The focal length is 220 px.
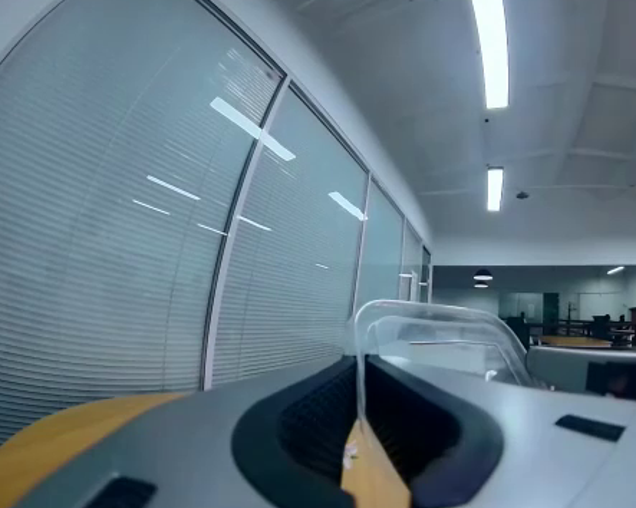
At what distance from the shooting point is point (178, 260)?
0.758 meters

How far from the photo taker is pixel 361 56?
62.85 inches

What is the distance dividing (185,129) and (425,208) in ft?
12.202

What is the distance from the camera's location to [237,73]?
33.53 inches

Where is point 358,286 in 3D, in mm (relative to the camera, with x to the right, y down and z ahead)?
(315, 259, 1688)

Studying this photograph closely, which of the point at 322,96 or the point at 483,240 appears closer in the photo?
the point at 322,96

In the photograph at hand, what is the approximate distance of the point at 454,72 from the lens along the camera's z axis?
1.519 meters

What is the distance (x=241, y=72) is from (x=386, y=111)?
1949 millimetres

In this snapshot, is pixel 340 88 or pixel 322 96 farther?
pixel 340 88

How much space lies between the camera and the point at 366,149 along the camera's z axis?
1.803 meters

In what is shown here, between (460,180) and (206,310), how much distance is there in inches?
154.23

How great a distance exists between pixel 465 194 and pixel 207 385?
4574mm

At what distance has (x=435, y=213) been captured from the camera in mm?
4010

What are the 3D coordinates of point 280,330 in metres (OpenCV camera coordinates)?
(-0.201, 0.399, 1.107)

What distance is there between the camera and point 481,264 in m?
3.435

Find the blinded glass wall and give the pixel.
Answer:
(83, 217)

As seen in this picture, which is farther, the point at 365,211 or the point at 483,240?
the point at 483,240

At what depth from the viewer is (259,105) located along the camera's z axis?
3.182 feet
